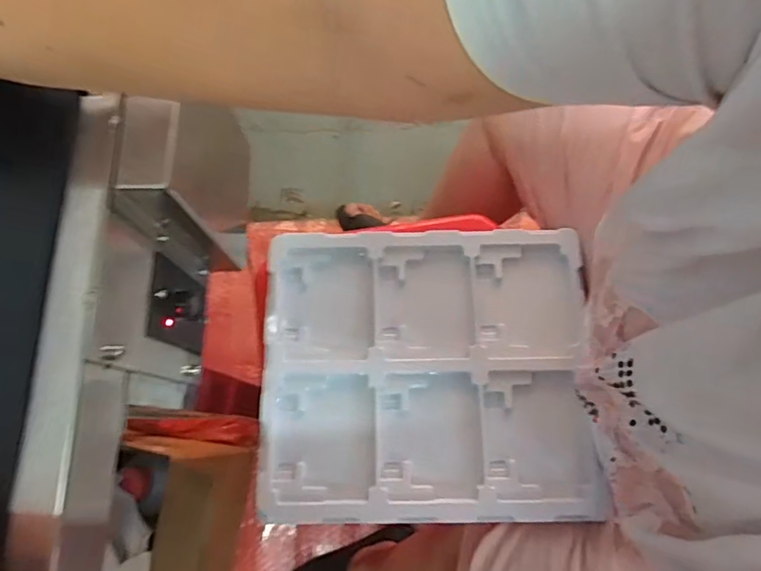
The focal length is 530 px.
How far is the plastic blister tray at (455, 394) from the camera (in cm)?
51.5
